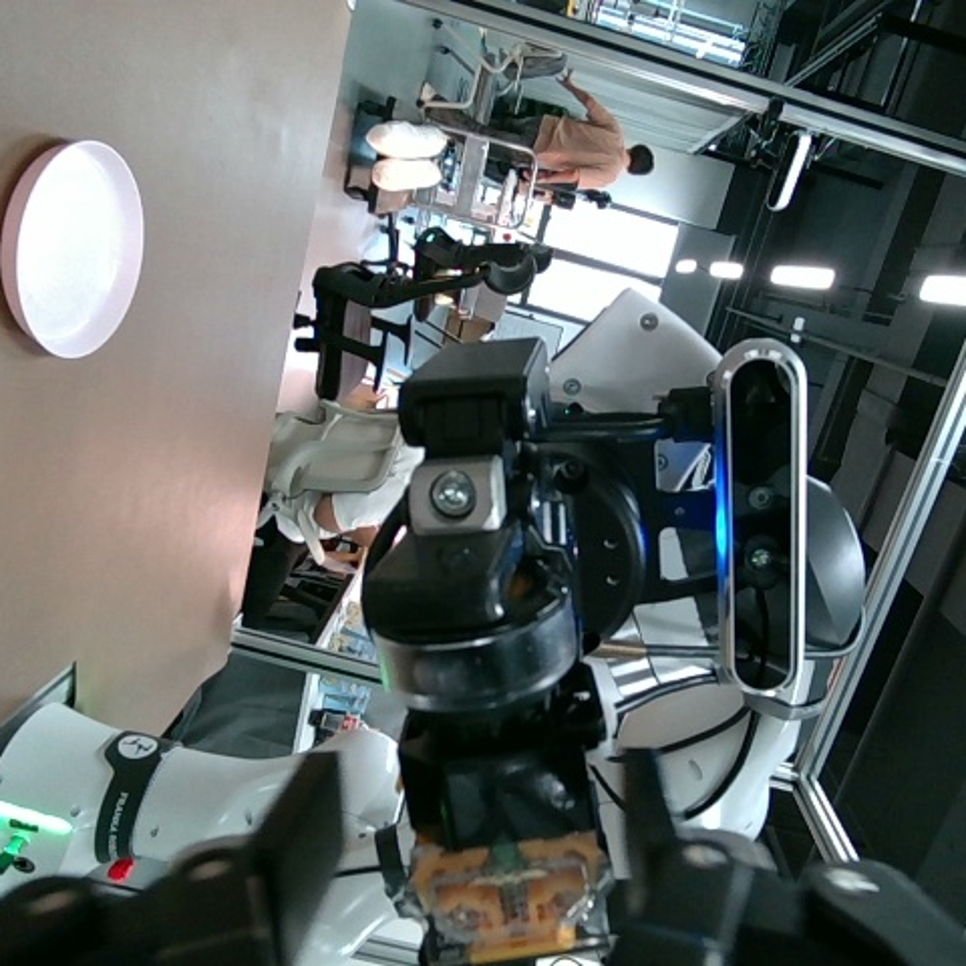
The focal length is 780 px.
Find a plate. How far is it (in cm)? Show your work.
Pixel: (73, 220)
Edge pixels: (71, 143), (71, 357)
Size in the image = 357 - 143 = 214 px
Actual size: about 18.3 cm
Distance = focal length * actual size / size in the image = 780 * 18.3 / 214 = 66.7 cm
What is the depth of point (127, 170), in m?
0.72
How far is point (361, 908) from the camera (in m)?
0.76
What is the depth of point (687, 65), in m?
1.12
